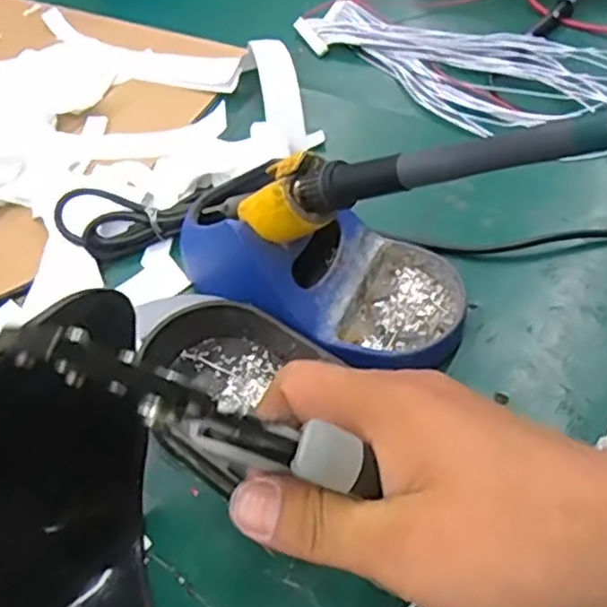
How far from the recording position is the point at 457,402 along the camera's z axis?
0.219 meters

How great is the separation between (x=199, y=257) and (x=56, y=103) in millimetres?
209

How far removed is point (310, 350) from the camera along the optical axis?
33.3cm

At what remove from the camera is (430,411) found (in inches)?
8.26

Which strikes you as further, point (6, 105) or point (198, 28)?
point (198, 28)

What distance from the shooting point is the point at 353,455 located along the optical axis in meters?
0.201

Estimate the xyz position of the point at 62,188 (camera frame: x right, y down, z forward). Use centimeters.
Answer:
(-15.3, -7.4, 43.9)

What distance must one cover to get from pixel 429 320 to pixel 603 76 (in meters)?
0.247

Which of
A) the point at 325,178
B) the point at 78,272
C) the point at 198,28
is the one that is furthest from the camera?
the point at 198,28

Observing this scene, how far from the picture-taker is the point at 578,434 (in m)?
0.319

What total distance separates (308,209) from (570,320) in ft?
0.510

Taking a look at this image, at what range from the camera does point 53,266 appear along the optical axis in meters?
0.403

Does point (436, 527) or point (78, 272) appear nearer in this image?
point (436, 527)

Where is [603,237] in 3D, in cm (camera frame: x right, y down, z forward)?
(17.3, -3.8, 38.3)

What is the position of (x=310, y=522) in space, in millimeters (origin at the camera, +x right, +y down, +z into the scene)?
(3, 66, 213)

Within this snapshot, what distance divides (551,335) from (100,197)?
27.2 centimetres

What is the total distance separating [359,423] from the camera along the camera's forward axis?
0.706ft

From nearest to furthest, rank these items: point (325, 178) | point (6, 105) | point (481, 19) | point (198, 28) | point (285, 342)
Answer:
point (325, 178)
point (285, 342)
point (6, 105)
point (481, 19)
point (198, 28)

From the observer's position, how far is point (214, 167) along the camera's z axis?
43.1 centimetres

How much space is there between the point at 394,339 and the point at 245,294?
0.080m

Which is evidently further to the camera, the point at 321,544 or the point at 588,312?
the point at 588,312

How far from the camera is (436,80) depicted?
48.3 cm

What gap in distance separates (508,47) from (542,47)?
0.079 ft
